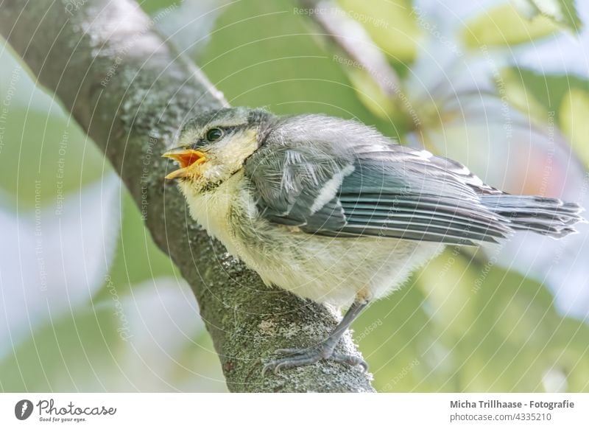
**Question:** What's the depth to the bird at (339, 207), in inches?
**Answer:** Looks like 8 in.

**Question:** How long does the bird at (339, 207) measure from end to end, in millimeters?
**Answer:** Somewhere around 96 mm.

